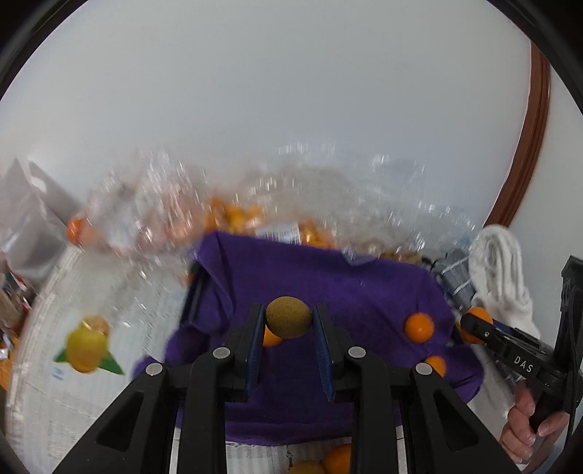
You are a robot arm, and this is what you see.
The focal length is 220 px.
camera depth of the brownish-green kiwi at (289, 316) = 11.6 cm.
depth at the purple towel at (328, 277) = 28.7 cm.
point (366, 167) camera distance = 28.9 cm.
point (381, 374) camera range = 6.3 cm.
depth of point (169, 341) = 14.2 cm.
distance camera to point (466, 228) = 31.9 cm.
